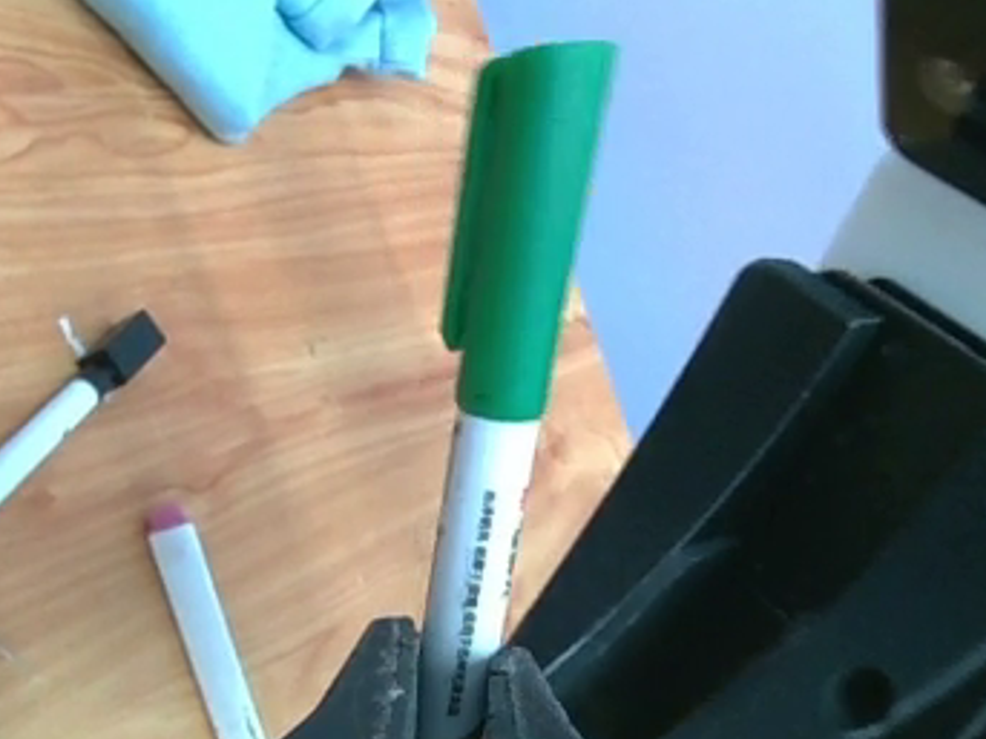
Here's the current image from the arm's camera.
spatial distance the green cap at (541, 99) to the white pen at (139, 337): 0.22 m
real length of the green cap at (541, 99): 0.04 m
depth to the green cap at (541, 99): 0.12 m
